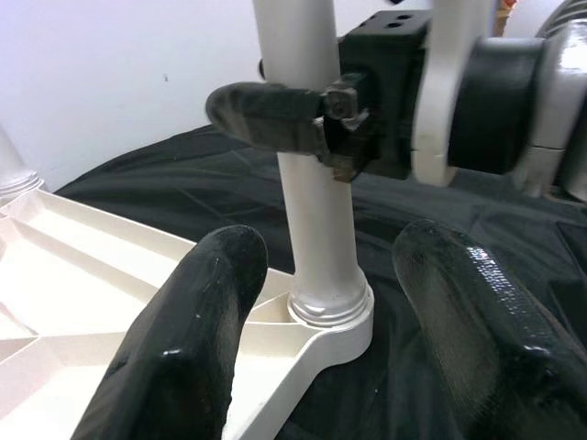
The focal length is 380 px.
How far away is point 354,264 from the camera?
26.5 centimetres

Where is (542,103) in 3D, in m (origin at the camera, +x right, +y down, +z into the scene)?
(0.079, -0.037, 0.119)

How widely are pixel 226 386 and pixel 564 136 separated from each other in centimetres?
12.6

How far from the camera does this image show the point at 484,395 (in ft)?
0.201

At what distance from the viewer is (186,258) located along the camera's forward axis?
7.8 cm

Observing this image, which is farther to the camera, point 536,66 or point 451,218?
point 451,218

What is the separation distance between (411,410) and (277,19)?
24.5 cm

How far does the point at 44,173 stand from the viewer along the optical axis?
1.792ft

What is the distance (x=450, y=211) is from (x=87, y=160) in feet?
1.826

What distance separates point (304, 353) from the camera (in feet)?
0.813

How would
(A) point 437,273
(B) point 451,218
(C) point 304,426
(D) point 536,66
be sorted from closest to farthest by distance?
(A) point 437,273 → (D) point 536,66 → (C) point 304,426 → (B) point 451,218

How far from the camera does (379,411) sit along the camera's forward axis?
9.70 inches

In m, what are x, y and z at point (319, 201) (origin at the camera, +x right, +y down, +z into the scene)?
(0.013, -0.010, 0.220)

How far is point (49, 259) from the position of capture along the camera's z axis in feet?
1.471

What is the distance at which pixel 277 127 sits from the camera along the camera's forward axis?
15.1 centimetres

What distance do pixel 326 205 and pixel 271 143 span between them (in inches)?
2.92

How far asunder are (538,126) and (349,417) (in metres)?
0.207

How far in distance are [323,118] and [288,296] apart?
179 millimetres

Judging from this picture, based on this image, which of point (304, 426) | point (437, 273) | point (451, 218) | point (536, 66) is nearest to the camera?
point (437, 273)

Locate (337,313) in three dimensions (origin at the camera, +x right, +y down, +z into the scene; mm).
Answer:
(28, 67, 261)

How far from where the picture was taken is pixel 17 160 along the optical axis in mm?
516

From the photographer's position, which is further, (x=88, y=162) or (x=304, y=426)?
(x=88, y=162)

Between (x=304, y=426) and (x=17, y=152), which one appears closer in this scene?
(x=304, y=426)
